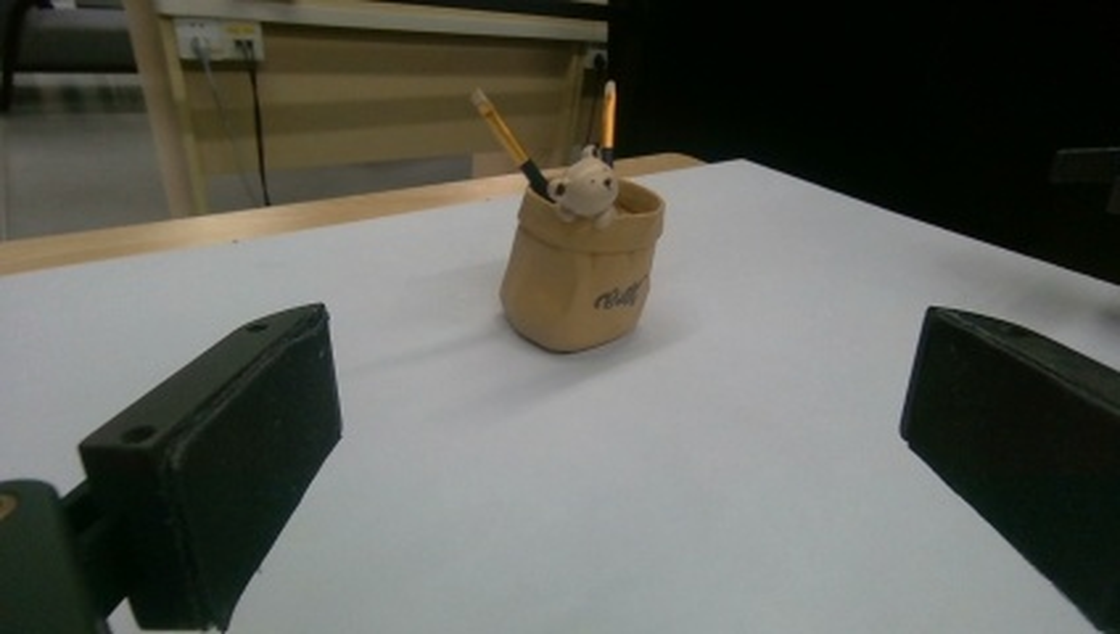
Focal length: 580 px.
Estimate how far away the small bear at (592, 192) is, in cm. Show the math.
Physical span ≈ 3.1 cm
Edge pixels: (560, 217), (615, 175)
Apparent span = √((615 − 560)² + (217 − 175)²) = 69 px
Depth = focal length × physical span / apparent span = 580 × 3.1 / 69 = 26.1 cm
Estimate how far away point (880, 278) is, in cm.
45.5
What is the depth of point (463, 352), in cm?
29.8
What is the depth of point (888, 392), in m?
0.316
